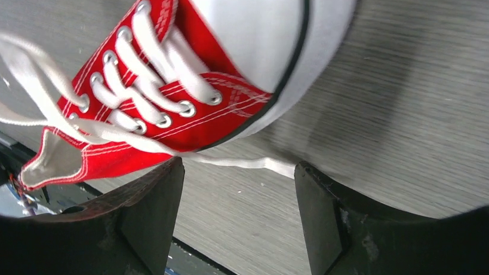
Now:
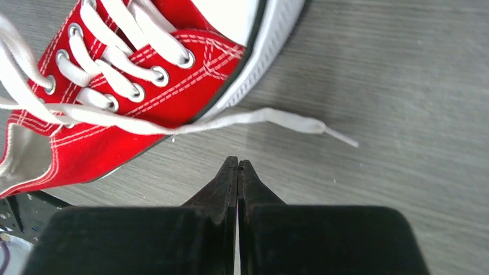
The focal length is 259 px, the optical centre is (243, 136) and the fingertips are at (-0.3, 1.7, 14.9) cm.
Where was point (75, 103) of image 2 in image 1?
[106, 122]
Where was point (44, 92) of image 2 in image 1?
[78, 110]
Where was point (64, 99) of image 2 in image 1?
[97, 118]
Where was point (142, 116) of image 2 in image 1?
[166, 139]
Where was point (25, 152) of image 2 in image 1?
[56, 148]
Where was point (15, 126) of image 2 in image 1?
[50, 133]
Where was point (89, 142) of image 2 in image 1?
[116, 155]
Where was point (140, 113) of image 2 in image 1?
[166, 137]
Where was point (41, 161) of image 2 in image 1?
[71, 160]
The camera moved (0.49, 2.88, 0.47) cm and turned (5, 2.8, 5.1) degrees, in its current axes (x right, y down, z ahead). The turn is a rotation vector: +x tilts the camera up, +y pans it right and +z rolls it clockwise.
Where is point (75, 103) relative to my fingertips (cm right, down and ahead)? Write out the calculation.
In image 1: (106, 122)
Lens distortion: small
With the camera's turn undone = (106, 122) rotated by (-5, -2.8, -5.1) degrees = (89, 158)
Shift in y = 158 - 103 = 55 px
Pixels from centre = 158 - 136 = 22 px
Depth = (focal length × move down - pixels from centre × move ahead) / shift = (259 × 2.88 - 22 × 0.47) / 55 = (745.92 - 10.34) / 55 = 735.58 / 55 = 13.4 cm
Right of the camera = (x - centre x) × depth / focal length = (75 - 243) × 13.4 / 259 = -8.7 cm
Down from the camera = (y - centre y) × depth / focal length = (103 - 136) × 13.4 / 259 = -1.7 cm
From the fingertips = (right, down, depth) - fingertips = (-8.7, -1.7, 13.4) - (-0.3, 1.7, 14.9) = (-8.4, -3.4, -1.5) cm
Would closing now pinch that exact spot? no
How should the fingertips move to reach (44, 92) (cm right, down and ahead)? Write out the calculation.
In image 1: (78, 110)
Lens distortion: small
With the camera's turn undone = (78, 110) rotated by (-5, -2.8, -5.1) degrees = (59, 148)
Shift in y = 148 - 92 = 56 px
Pixels from centre = 148 - 136 = 12 px
Depth = (focal length × move down - pixels from centre × move ahead) / shift = (259 × 2.88 - 12 × 0.47) / 56 = (745.92 - 5.64) / 56 = 740.28 / 56 = 13.2 cm
Right of the camera ≈ -10.3 cm
Down from the camera ≈ -2.2 cm
From the fingertips = (right, down, depth) - fingertips = (-10.3, -2.2, 13.2) - (-0.3, 1.7, 14.9) = (-10.0, -3.9, -1.7) cm
Would closing now pinch that exact spot? no
